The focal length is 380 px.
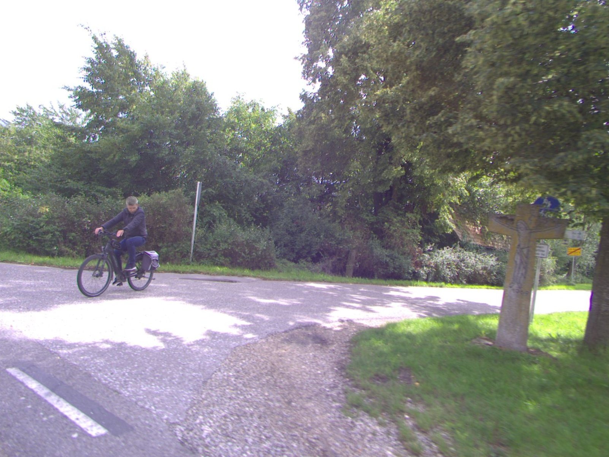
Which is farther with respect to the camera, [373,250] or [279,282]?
[373,250]

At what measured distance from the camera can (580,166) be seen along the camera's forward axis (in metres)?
3.75

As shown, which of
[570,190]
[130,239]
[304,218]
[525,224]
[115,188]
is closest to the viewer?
[570,190]

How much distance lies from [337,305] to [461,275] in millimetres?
11543

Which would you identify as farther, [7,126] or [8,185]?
[7,126]

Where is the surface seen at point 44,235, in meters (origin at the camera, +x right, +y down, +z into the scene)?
(-7.12, 0.20, 10.33)

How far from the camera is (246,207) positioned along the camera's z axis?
1782cm

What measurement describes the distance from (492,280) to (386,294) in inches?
424

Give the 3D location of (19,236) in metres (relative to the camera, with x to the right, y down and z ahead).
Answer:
(-7.55, 0.21, 9.98)

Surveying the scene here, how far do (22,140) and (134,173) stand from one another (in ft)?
28.5

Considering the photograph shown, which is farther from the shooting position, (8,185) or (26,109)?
(26,109)

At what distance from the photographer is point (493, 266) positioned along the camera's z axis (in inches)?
810

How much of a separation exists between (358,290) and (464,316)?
11.5ft

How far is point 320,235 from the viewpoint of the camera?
16.2 metres

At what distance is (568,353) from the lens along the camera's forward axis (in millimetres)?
5901

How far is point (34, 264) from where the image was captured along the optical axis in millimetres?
9346

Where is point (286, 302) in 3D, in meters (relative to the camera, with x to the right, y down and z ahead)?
(-0.40, 1.61, 8.42)

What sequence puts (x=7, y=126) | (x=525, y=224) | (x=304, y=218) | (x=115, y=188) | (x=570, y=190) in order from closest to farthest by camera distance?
1. (x=570, y=190)
2. (x=525, y=224)
3. (x=115, y=188)
4. (x=304, y=218)
5. (x=7, y=126)

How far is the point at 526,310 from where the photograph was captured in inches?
216

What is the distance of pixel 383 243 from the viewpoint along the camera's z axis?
17.9 meters

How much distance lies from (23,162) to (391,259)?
64.6 feet

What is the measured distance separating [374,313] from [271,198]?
9573 mm

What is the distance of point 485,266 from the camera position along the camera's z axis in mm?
19449
